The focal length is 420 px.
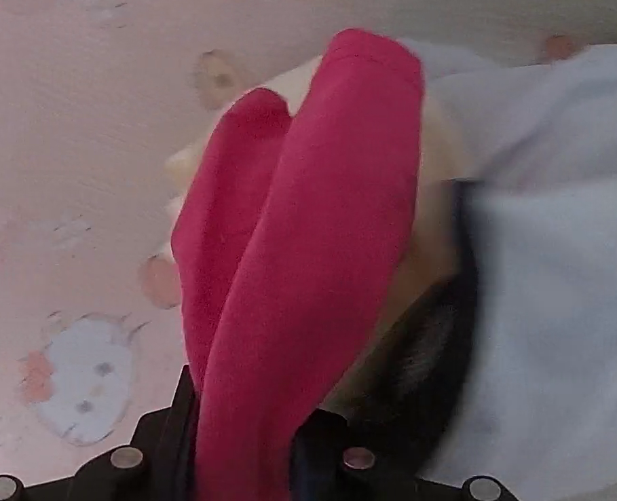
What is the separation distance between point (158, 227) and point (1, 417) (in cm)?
28.8

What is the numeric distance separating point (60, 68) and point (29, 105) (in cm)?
4.9

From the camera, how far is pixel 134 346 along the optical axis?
381mm

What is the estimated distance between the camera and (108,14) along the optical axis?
0.339m

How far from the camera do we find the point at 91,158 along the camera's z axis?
0.365 m

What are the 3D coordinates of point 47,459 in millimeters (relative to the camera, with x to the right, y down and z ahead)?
(-285, 236, 357)

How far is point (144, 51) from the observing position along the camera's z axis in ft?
1.173

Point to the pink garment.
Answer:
(299, 230)

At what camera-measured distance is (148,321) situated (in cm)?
38.4

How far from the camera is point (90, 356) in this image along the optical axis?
37.3 cm

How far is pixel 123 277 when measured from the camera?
1.258 ft

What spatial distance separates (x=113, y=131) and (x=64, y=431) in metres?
0.323

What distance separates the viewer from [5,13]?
0.302 meters

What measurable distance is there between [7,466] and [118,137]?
404mm

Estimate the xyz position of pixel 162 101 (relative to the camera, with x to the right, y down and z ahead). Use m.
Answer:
(-0.138, -0.148, 0.372)
